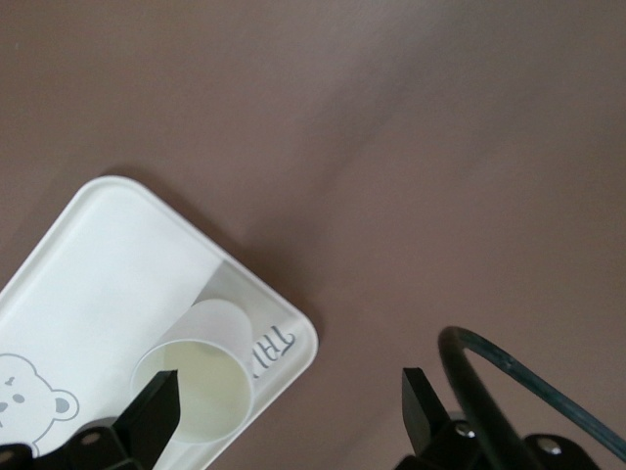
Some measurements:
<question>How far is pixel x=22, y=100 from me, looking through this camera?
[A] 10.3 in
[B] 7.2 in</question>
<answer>[A] 10.3 in</answer>
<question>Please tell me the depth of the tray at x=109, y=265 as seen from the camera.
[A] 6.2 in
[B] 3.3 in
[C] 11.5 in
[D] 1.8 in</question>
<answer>[C] 11.5 in</answer>
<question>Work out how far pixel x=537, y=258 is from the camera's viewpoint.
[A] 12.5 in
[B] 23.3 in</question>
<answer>[A] 12.5 in</answer>
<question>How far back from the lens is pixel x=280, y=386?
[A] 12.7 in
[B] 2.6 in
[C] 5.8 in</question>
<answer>[A] 12.7 in</answer>
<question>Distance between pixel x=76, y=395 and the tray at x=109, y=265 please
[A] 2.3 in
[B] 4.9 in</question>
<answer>[B] 4.9 in</answer>
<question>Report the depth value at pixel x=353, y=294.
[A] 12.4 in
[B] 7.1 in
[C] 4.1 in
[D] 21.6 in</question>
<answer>[A] 12.4 in</answer>
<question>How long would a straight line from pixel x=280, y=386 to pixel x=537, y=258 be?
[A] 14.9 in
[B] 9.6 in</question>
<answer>[B] 9.6 in</answer>
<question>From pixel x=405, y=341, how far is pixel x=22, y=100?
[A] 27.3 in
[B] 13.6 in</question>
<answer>[B] 13.6 in</answer>
